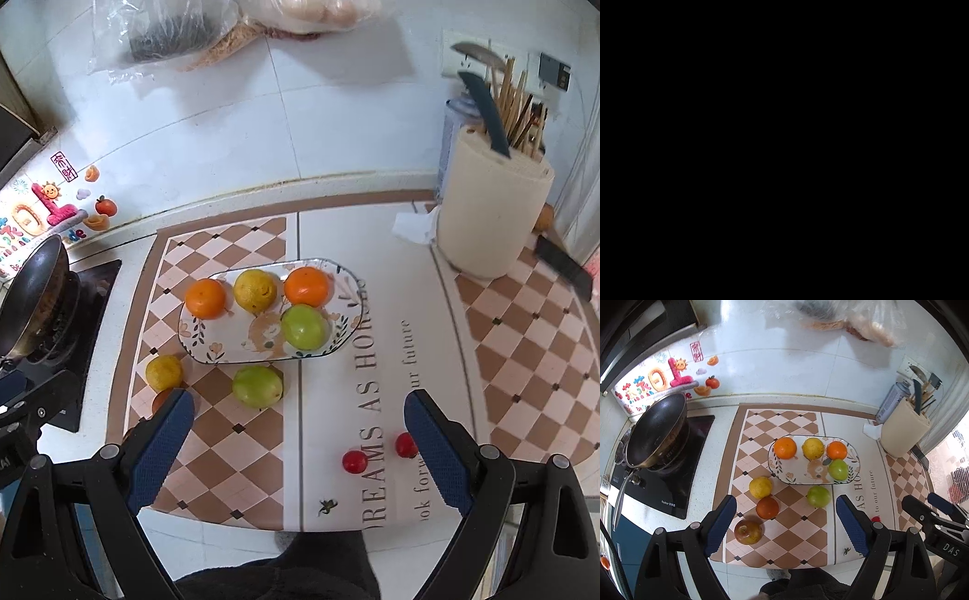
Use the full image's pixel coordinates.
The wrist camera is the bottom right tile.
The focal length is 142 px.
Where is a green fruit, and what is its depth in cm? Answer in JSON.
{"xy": [818, 496], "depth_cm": 32.3}
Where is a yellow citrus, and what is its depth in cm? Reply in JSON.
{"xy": [760, 487], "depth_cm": 32.7}
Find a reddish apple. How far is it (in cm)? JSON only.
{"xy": [748, 531], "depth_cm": 27.0}
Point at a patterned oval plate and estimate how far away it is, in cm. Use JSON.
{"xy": [796, 475], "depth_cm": 39.3}
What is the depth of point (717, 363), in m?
0.374
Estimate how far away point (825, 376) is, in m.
0.440
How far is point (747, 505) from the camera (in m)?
0.352
